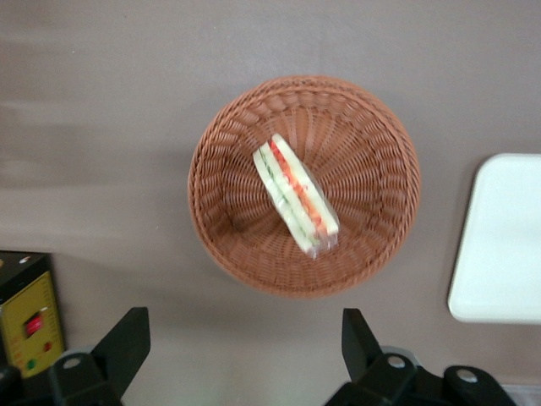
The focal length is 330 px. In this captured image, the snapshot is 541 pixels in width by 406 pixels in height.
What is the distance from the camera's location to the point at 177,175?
464 millimetres

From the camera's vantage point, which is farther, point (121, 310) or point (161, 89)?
point (121, 310)

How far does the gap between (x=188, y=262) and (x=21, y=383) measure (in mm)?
411

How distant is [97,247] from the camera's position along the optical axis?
0.502 metres

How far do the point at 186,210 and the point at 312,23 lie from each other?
300 mm

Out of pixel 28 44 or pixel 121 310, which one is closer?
pixel 28 44

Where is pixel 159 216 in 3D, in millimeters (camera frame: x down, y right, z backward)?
(14, -168, -484)

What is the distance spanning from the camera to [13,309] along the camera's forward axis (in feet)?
1.419

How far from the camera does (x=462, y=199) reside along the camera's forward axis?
470 millimetres

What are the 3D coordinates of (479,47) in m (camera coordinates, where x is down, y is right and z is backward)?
(-0.200, 0.259, -0.408)

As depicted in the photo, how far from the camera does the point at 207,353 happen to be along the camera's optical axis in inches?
22.16

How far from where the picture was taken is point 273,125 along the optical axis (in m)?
0.427

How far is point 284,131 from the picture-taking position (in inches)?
16.90

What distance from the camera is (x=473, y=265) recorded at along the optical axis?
0.502 m

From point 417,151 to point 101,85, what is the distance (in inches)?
16.98

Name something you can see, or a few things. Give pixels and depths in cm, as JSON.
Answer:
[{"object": "sandwich", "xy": [297, 199], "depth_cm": 37.4}, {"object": "tray", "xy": [499, 237], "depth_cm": 48.7}]

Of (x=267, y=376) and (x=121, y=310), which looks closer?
(x=121, y=310)

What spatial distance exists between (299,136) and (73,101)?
1.001 ft
